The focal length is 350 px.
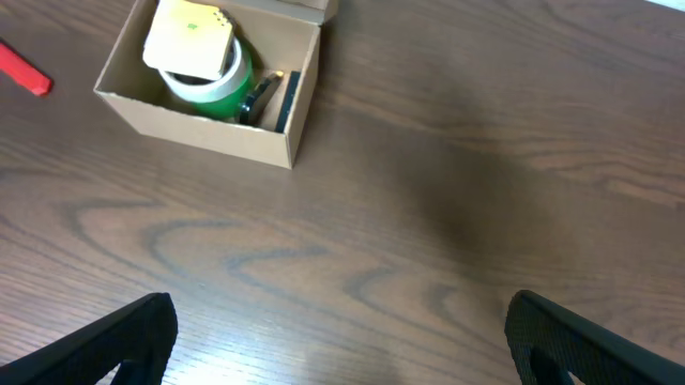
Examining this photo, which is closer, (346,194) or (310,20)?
(310,20)

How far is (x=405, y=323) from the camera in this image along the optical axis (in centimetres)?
38.7

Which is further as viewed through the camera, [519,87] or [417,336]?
[519,87]

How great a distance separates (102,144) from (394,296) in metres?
0.389

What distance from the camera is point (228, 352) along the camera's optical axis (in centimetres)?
36.4

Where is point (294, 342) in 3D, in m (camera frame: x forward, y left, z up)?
(0.372, 0.048, -0.164)

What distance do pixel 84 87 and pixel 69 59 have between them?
4.7 cm

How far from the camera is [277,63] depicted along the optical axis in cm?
44.5

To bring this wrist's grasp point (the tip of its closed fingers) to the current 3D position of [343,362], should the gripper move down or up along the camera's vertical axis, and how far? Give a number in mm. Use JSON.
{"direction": "down", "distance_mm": 149}

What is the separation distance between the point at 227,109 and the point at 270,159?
78 millimetres

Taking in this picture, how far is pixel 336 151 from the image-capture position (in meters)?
0.437

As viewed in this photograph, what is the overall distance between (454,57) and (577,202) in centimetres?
25.6

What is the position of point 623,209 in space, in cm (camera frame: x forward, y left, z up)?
(45.0, -37.2, -2.4)

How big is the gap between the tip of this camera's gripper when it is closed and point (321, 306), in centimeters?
30.5

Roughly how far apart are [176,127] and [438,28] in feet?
1.266

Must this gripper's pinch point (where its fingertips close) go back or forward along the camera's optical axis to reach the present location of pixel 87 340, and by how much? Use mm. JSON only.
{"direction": "back", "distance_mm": 29}

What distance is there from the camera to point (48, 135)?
0.410 metres

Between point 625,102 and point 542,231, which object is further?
point 625,102

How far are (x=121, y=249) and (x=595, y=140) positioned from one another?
2.026ft

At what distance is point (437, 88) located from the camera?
0.475 m

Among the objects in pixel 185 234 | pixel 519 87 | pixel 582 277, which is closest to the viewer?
pixel 185 234

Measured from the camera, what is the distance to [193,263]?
385 millimetres

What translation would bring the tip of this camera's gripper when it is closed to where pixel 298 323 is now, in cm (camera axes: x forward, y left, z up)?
(28.3, 4.5, -11.0)

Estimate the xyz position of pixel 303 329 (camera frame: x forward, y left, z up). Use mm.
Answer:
(376, 39, -151)

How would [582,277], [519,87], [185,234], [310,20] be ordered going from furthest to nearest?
[519,87]
[582,277]
[185,234]
[310,20]

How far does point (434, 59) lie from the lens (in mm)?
489

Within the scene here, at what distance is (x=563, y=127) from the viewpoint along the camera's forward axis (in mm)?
476
